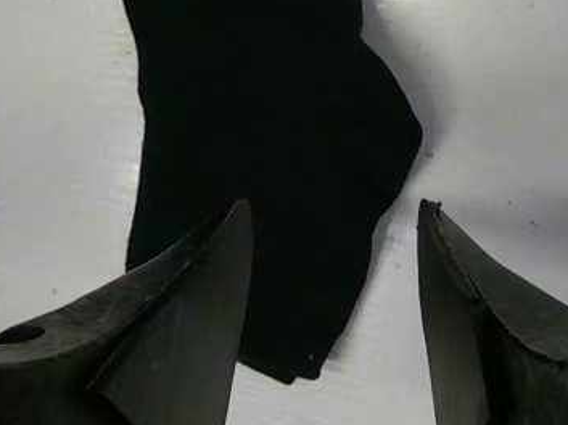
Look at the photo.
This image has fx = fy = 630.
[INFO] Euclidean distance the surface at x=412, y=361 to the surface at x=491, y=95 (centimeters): 10
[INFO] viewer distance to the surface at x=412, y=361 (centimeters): 22
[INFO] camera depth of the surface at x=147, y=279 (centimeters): 10
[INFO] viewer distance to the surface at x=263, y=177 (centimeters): 22
